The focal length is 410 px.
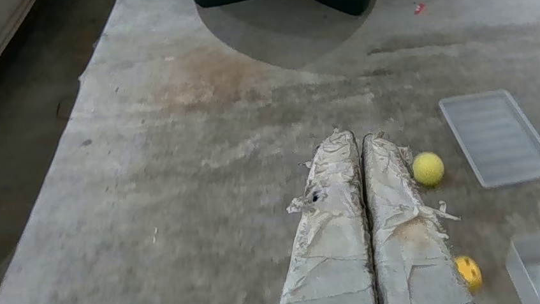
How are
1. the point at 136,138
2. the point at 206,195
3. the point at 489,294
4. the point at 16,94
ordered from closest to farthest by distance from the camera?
the point at 489,294 < the point at 206,195 < the point at 136,138 < the point at 16,94

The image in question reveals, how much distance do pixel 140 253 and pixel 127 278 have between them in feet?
0.17

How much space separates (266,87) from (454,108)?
19.17 inches

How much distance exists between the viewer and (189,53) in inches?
49.44

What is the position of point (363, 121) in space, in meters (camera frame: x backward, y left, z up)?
(-0.984, -0.228, 0.076)

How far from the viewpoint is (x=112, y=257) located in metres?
0.85

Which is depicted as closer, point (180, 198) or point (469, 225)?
point (469, 225)

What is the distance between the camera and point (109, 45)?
1.34 meters

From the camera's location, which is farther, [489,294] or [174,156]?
[174,156]

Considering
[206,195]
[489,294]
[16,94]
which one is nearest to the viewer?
[489,294]

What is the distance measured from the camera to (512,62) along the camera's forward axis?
1.05m

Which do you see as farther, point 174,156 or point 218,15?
point 218,15

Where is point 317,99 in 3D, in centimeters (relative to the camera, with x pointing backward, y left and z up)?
(-105.4, -12.5, 13.3)

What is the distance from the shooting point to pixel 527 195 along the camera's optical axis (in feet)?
2.56

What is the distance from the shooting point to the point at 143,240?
86.3cm

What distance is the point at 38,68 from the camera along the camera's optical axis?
4.292 ft

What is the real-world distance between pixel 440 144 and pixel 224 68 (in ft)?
2.07

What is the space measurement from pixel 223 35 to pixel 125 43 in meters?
0.30

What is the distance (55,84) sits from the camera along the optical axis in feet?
4.09

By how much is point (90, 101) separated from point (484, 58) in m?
1.07

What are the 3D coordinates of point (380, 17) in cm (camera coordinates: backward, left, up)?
(-125.7, -34.6, 41.7)

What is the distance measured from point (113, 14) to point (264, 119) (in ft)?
2.47

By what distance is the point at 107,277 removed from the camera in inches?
32.39
